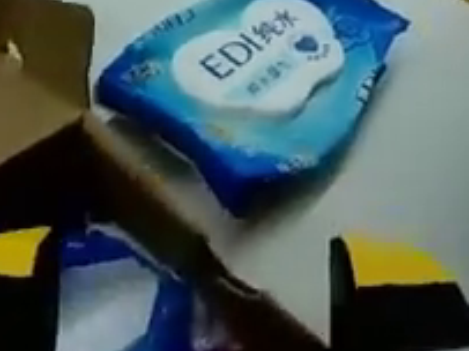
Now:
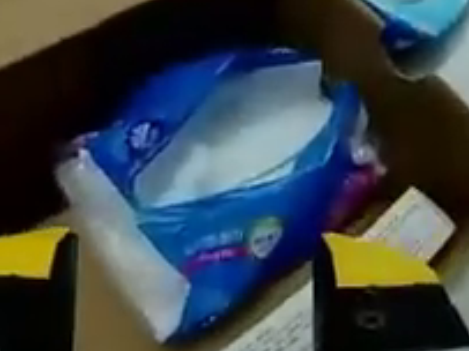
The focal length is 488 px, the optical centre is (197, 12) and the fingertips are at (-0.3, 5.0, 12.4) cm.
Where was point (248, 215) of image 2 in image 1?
out of view
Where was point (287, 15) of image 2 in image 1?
[104, 187]
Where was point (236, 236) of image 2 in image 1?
out of view
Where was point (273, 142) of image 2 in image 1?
[101, 337]
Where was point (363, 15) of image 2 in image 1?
[176, 211]
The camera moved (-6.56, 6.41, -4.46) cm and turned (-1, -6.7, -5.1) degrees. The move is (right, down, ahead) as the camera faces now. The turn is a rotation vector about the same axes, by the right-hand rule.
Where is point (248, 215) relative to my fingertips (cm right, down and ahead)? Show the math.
Match in image 1: out of view, so can't triangulate
Depth by eye ~ 16.9 cm
Right of the camera ~ 1.9 cm
Down from the camera ~ 7.5 cm
From the fingertips = (right, down, depth) - fingertips = (1.9, 7.5, 16.9) - (-0.3, 5.0, 12.4) = (2.2, 2.5, 4.5) cm
If I closed now, would that point be between the fingertips? no
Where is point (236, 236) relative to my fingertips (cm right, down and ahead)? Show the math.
Match in image 1: out of view, so can't triangulate
Depth by eye ~ 16.7 cm
Right of the camera ~ 1.5 cm
Down from the camera ~ 8.3 cm
From the fingertips = (right, down, depth) - fingertips = (1.5, 8.3, 16.7) - (-0.3, 5.0, 12.4) = (1.8, 3.3, 4.3) cm
If I closed now, would that point be between the fingertips? no
